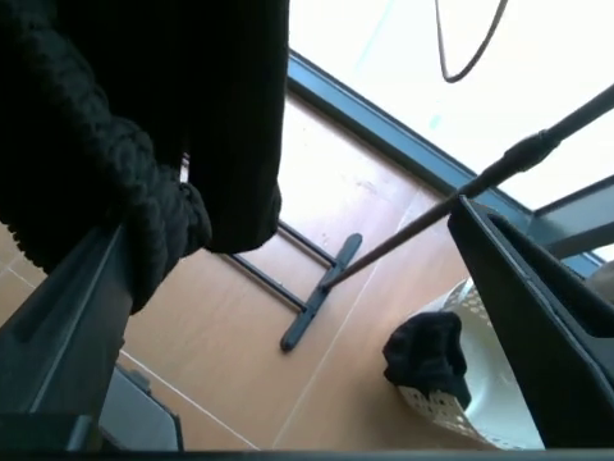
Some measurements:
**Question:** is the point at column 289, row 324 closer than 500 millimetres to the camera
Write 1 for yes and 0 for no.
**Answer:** 0

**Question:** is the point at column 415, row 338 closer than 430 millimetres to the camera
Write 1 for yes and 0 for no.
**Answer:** 0

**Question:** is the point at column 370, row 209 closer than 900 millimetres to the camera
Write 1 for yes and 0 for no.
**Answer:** 0

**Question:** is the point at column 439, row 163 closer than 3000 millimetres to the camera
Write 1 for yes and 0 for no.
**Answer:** 1

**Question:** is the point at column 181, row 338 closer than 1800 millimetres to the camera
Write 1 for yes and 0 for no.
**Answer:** 1

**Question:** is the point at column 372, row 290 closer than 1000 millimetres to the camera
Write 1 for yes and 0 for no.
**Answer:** 0

